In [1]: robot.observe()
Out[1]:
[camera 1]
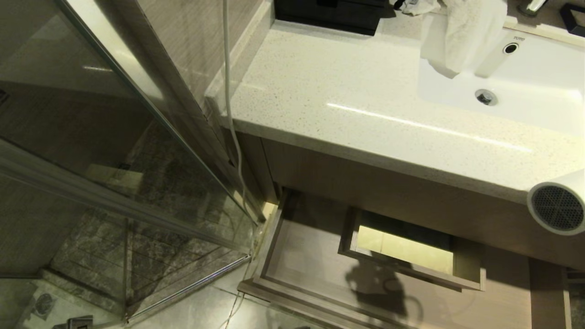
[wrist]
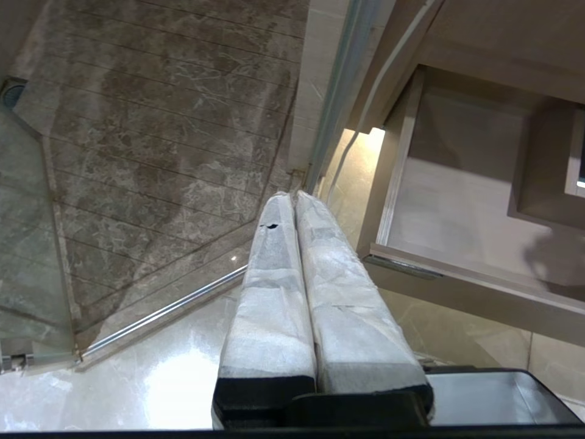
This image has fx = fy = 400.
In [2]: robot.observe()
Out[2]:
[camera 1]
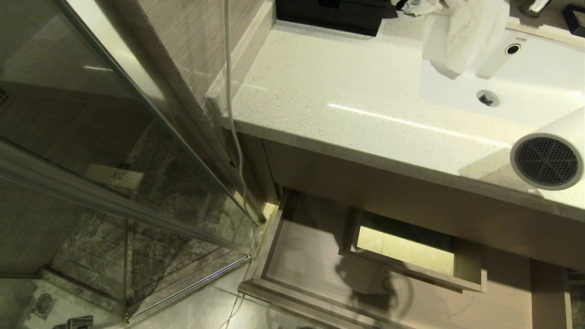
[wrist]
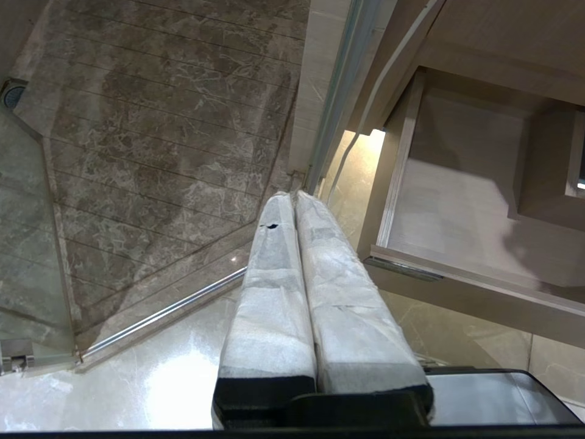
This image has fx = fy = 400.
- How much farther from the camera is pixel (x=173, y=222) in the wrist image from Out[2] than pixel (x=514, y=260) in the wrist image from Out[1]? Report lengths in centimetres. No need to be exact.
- 18 centimeters.
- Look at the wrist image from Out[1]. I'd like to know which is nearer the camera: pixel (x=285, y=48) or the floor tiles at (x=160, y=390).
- The floor tiles at (x=160, y=390).
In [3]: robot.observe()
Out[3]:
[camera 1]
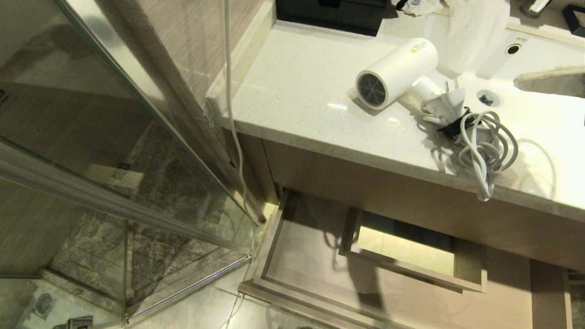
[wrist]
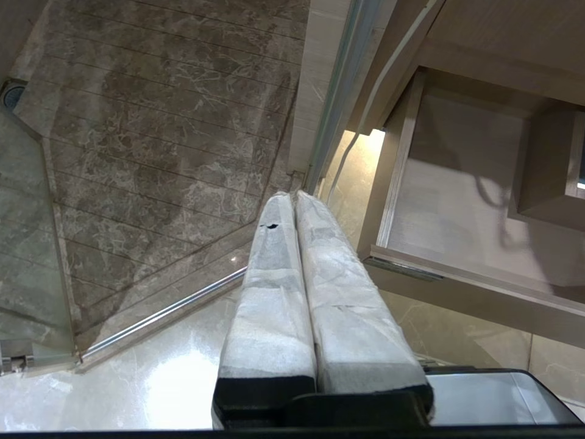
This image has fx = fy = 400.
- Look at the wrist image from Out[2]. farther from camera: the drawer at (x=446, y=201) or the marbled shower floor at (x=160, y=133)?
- The marbled shower floor.
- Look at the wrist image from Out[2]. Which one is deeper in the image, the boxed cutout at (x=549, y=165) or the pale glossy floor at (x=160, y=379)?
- The pale glossy floor.
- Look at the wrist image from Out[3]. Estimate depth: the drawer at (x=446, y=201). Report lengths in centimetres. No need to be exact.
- About 76 centimeters.
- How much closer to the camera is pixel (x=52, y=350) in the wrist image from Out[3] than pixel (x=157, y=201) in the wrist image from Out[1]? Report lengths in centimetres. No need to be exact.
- 23 centimeters.
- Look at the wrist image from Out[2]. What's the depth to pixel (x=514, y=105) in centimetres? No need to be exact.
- About 80 centimeters.
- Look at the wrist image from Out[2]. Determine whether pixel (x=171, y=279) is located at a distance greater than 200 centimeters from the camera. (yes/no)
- No.
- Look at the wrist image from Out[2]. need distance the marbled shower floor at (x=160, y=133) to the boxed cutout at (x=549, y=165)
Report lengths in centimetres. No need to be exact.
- About 83 centimeters.
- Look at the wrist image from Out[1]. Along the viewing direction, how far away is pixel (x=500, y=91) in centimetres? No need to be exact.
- About 77 centimeters.
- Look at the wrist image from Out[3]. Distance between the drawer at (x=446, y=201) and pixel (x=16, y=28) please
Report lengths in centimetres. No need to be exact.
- About 115 centimeters.
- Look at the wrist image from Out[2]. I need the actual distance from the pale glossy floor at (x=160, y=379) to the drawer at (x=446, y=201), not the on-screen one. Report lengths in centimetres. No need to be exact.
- About 69 centimeters.
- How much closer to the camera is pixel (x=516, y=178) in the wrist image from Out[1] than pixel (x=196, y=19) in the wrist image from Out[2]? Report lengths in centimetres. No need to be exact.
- 32 centimeters.
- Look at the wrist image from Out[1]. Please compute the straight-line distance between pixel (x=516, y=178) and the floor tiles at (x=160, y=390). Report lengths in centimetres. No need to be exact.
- About 83 centimeters.
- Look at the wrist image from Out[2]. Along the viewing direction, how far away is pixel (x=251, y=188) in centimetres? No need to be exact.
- About 98 centimeters.
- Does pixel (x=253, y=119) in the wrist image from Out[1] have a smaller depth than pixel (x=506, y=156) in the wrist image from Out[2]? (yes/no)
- No.
